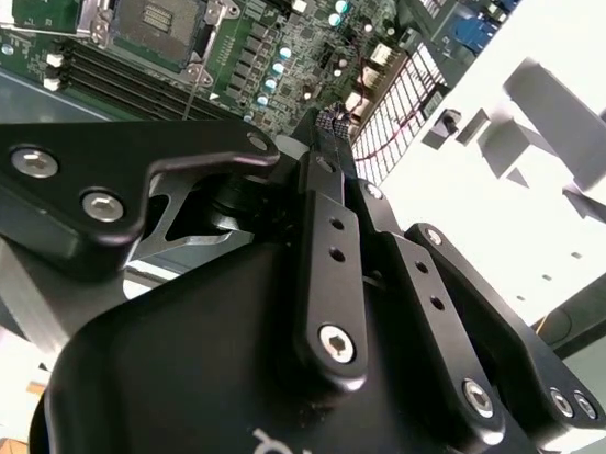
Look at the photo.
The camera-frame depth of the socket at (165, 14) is 0.304 meters.
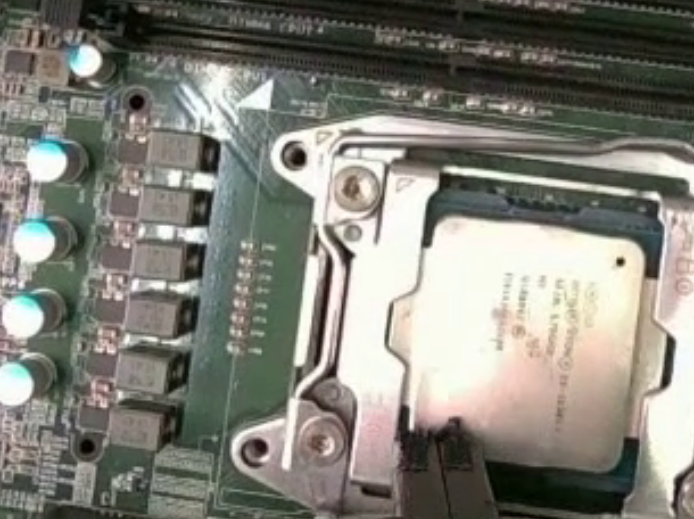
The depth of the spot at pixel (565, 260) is 0.162 meters.
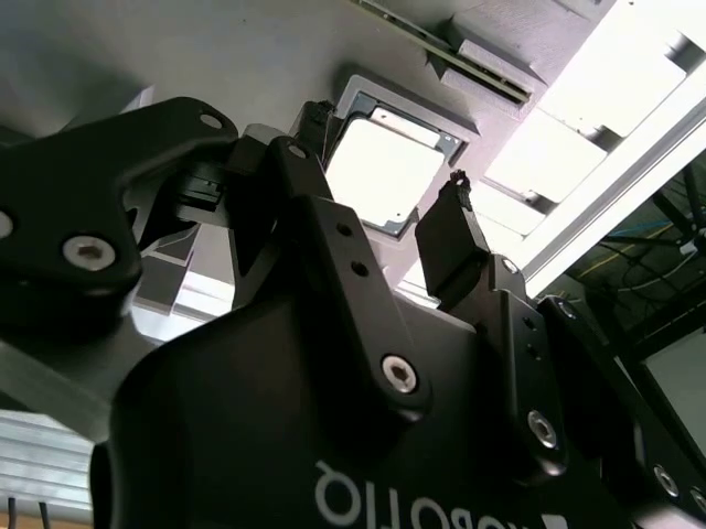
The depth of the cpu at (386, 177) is 0.182 meters.
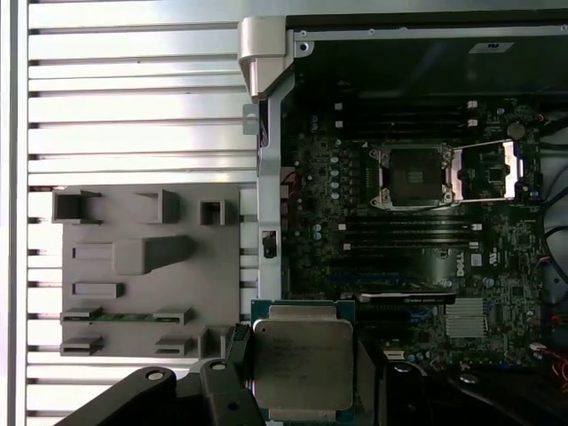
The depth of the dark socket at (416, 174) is 0.399 meters.
